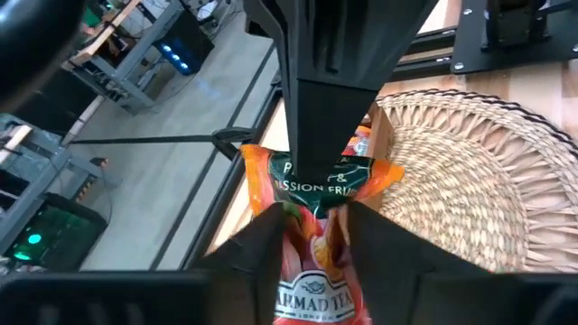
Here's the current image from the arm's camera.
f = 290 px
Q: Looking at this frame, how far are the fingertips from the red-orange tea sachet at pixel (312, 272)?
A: 2.2 centimetres
